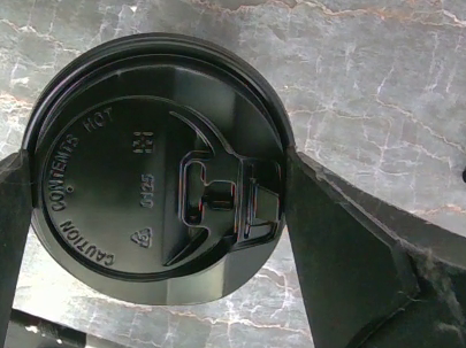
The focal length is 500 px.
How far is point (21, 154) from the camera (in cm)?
14.1
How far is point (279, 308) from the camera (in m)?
0.311
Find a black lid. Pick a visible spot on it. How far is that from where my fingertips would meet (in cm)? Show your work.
Where the fingertips would meet: at (157, 163), depth ≈ 15.0 cm
Black lid: at (157, 139), depth ≈ 14.4 cm
Ahead = object depth - fingertip depth = 14.4 - 15.0 = -0.6 cm
Right of the fingertips ≈ 0.0 cm
Down from the fingertips ≈ -0.7 cm
Total distance = sqrt(ahead^2 + right^2 + down^2) = sqrt((-0.6)^2 + 0.0^2 + (-0.7)^2) = 0.9 cm
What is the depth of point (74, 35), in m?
0.256
